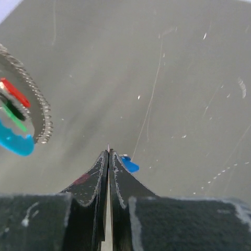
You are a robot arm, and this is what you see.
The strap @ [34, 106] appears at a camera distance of 28 centimeters.
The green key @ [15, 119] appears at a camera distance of 25 centimeters.
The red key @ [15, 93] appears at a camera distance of 24 centimeters.
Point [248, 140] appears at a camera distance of 33 centimeters.
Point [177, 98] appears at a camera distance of 38 centimeters.
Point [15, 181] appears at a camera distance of 38 centimeters.
